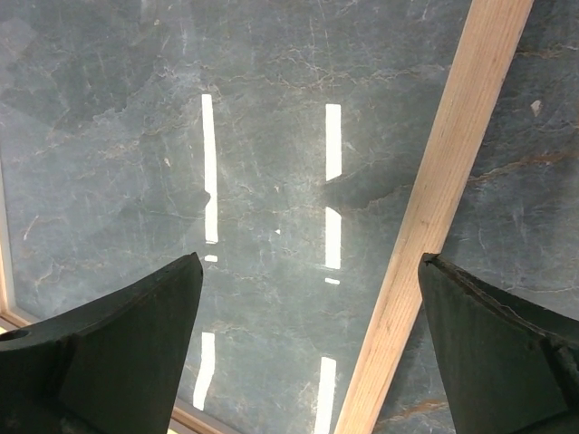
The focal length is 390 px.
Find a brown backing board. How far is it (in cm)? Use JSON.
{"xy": [495, 22], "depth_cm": 14.7}
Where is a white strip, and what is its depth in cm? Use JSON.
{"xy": [207, 337], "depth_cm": 26.0}
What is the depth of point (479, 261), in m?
0.179
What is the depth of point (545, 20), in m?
0.144
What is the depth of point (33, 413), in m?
0.061
